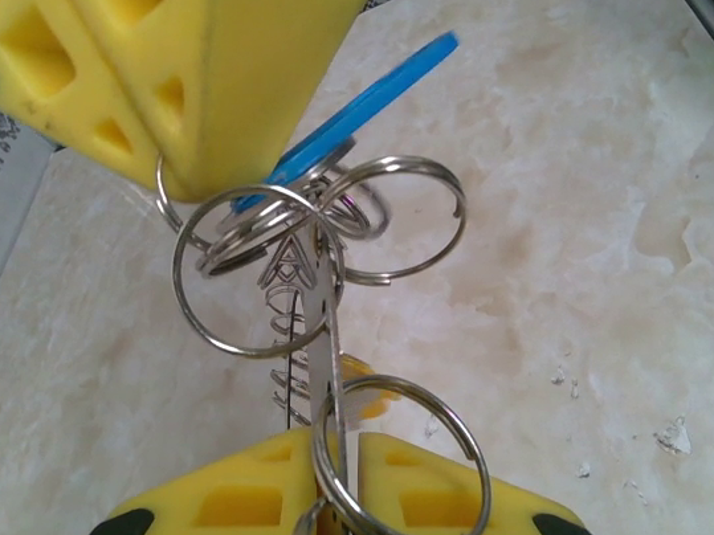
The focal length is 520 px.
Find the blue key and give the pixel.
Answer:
[368,98]

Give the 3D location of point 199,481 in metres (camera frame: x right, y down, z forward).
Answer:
(-0.022, 0.030, 0.071)

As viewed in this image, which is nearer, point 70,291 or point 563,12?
point 563,12

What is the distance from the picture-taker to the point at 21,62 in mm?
71

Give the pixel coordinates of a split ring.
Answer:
(404, 469)

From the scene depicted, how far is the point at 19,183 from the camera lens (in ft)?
2.209

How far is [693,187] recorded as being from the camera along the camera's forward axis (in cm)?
29.7

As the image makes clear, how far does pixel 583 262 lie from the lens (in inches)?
11.87

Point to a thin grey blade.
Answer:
[327, 343]

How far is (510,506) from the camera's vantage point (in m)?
0.067

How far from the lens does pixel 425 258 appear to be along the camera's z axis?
34.8cm

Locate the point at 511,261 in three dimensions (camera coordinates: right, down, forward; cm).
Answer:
(9.4, -0.4, 32.1)

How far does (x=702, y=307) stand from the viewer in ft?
0.863

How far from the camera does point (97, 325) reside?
45.9 cm

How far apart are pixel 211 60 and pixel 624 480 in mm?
257

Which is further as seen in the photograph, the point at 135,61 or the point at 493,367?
the point at 493,367

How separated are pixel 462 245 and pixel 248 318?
165 millimetres
